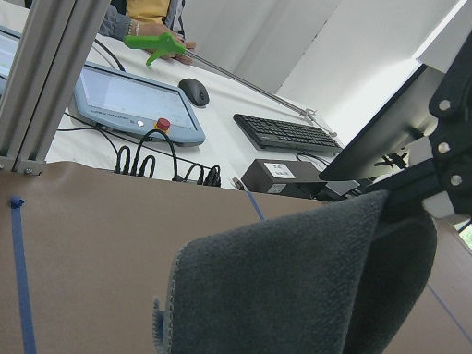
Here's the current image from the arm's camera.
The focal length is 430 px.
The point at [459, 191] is 360 mm above the table.
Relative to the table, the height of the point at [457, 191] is 359 mm.
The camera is 411 mm above the table.
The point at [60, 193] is 0 mm above the table.
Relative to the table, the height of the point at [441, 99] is 384 mm.
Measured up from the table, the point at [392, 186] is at 336 mm.
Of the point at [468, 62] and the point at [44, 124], the point at [468, 62] is higher.
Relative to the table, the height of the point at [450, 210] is 351 mm.
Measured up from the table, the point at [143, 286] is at 0 mm.
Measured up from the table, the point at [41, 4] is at 222 mm.
